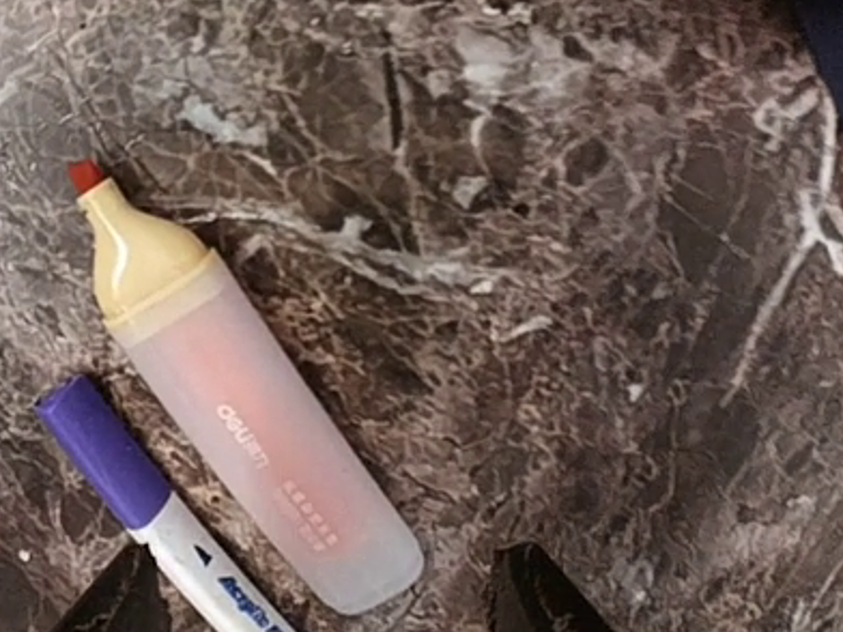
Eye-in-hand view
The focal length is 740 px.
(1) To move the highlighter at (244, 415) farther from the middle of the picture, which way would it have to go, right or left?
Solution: Left.
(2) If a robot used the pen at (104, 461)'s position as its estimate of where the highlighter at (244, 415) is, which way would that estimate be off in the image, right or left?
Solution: Left.
